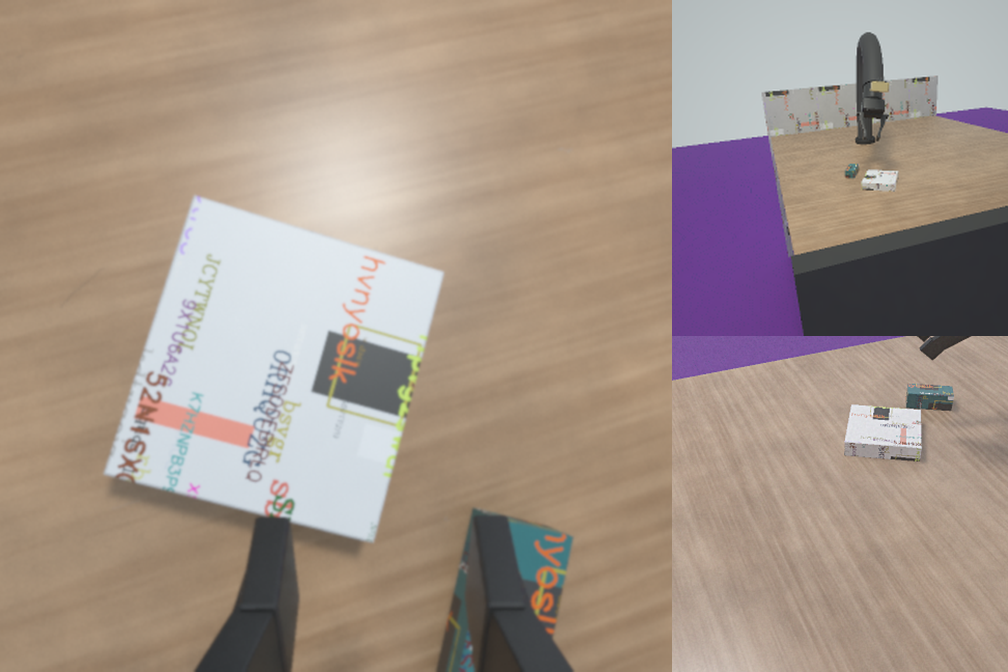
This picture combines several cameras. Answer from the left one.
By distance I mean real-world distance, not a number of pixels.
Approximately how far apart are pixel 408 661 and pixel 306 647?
0.037m

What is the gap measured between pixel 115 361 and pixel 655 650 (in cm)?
23.0

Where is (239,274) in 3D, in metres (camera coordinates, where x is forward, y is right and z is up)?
(0.231, -0.033, 0.021)

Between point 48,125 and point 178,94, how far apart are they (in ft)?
0.157

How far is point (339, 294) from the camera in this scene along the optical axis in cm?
23.3

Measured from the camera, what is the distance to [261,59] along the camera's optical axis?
0.263 m

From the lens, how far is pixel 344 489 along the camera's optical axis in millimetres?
226

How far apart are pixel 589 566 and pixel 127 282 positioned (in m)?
0.204

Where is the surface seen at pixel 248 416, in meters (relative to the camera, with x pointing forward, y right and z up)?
(0.226, -0.029, -0.027)

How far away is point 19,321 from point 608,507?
22.9 cm

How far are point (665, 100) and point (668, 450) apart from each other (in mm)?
147

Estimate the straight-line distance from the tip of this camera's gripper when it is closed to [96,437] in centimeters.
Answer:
14.8

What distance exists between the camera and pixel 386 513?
0.249m

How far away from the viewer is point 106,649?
23.5 cm

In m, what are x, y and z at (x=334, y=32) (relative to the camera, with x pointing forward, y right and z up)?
(0.267, -0.001, 0.120)

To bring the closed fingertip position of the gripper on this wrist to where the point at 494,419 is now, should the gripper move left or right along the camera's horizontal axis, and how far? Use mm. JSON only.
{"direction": "right", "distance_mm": 53}

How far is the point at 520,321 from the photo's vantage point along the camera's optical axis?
26.1 centimetres

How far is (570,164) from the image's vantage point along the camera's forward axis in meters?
0.271

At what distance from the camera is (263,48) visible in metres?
0.263

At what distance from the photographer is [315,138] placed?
0.261 metres
